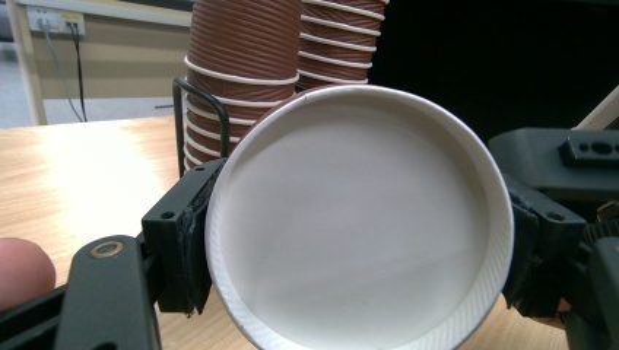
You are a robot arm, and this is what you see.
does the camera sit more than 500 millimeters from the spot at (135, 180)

No.

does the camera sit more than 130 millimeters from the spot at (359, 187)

No.

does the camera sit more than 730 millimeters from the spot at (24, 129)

No.

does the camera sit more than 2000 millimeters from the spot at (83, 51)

No.

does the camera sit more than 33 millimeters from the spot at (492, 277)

Yes.

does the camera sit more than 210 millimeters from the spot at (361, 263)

No.

